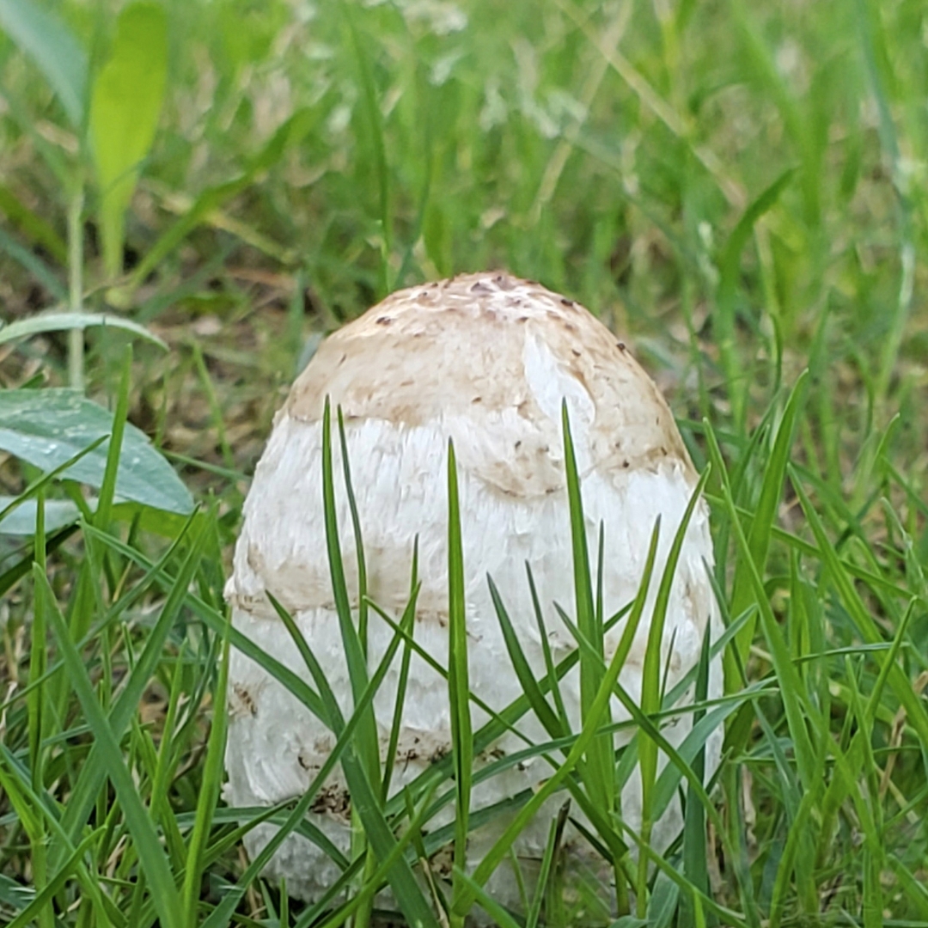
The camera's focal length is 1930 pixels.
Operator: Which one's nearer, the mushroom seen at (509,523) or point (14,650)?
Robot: mushroom seen at (509,523)
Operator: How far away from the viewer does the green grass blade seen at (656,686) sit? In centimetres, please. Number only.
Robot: 23.8
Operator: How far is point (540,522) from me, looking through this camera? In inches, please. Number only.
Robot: 10.0
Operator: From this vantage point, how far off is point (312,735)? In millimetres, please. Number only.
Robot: 253
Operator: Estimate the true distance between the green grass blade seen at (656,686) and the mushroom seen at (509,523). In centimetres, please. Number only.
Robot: 3.1
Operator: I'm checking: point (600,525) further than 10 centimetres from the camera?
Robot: yes
